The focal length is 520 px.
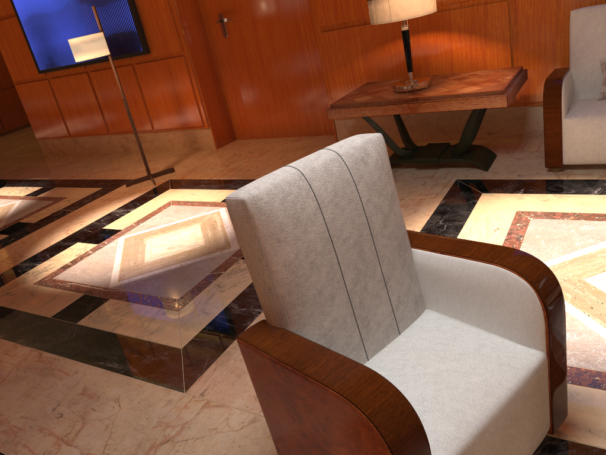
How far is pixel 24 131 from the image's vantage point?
10.5 meters

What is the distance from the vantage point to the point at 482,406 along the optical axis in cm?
132

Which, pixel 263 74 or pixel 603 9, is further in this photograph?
pixel 263 74

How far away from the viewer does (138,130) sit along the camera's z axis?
627 cm

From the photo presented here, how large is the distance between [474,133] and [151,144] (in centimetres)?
397

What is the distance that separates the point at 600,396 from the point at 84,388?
2.05m

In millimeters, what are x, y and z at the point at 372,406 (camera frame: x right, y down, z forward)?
(145, 417, 1092)

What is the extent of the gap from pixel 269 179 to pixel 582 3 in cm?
319

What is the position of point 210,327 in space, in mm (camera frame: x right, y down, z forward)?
(-451, 592, 2571)

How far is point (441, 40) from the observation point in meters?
4.10

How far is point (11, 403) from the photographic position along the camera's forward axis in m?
2.34

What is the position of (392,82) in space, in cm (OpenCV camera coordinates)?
(70, -98, 414)

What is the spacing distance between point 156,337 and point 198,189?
2.22 m

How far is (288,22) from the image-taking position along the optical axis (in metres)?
5.10

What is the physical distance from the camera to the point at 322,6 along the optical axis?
4460mm

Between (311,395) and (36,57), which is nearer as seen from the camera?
(311,395)

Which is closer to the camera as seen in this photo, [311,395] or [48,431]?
[311,395]

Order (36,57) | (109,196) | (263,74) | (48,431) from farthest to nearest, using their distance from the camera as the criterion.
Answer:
(36,57), (263,74), (109,196), (48,431)

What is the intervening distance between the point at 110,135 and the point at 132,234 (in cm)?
314

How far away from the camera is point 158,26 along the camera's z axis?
214 inches

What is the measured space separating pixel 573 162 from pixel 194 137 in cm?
397

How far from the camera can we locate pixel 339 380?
1.16 m

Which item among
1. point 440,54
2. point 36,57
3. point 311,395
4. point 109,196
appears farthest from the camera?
point 36,57
